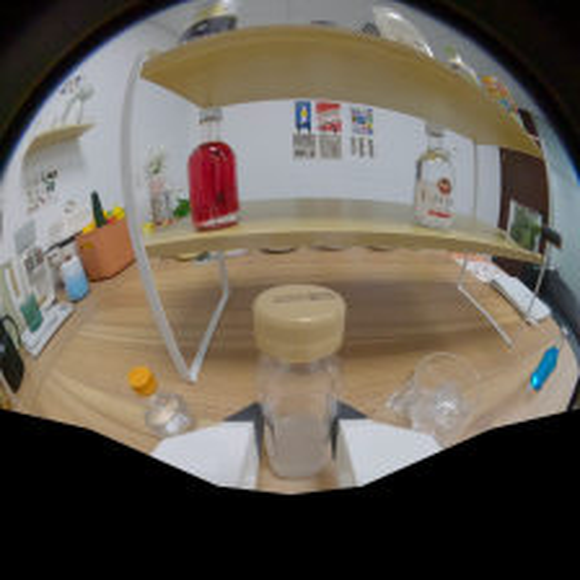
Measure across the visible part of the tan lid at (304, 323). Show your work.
Real size ≈ 3.2 cm
Endpoints: (255, 323), (343, 323)
Apparent size = 343 − 255 = 88 px
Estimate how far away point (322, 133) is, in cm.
154.6
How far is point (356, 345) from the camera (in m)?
0.271
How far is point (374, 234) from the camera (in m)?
0.141
